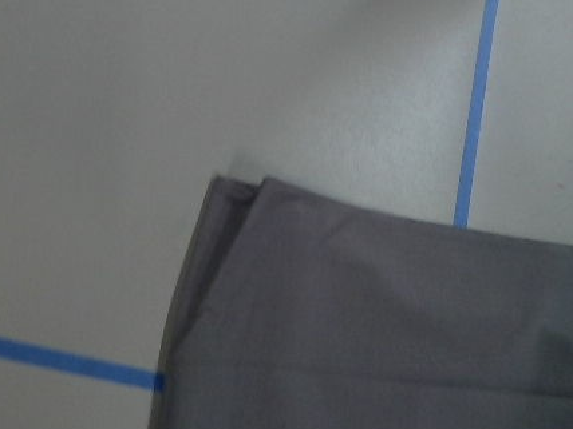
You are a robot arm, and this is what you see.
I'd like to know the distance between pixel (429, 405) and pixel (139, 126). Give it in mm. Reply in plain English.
238 millimeters or so.
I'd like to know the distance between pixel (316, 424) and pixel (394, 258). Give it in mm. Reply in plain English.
110 millimeters or so.
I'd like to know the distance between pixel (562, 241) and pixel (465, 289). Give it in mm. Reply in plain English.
87 millimeters or so.
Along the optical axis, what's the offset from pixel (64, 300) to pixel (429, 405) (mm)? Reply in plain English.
About 52 millimeters further away.
